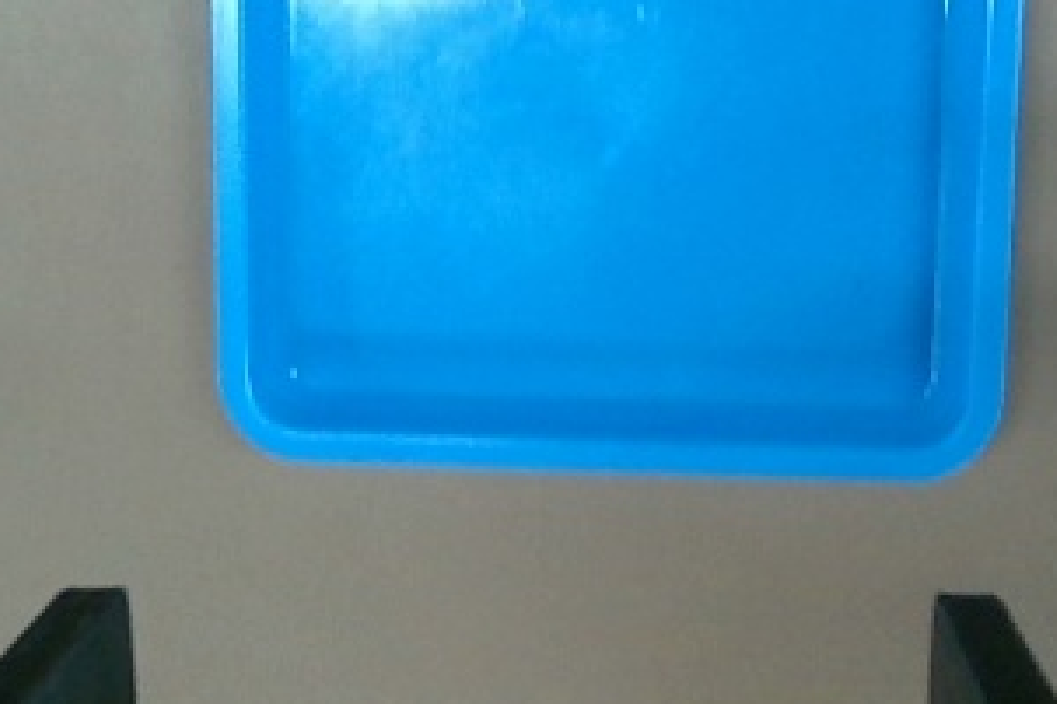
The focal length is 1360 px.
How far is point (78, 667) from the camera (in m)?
0.14
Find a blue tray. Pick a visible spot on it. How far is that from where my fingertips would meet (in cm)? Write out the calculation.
Where the fingertips would meet: at (531, 668), depth ≈ 16.4 cm
Blue tray: at (617, 138), depth ≈ 59.0 cm
Ahead = object depth - fingertip depth = 59.0 - 16.4 = 42.6 cm
Right of the fingertips ≈ 1.1 cm
Down from the fingertips ≈ -7.0 cm
Total distance = √(ahead² + right² + down²) = √(42.6² + 1.1² + (-7.0)²) = 43.2 cm
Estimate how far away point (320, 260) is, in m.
0.60
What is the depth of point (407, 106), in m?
0.59
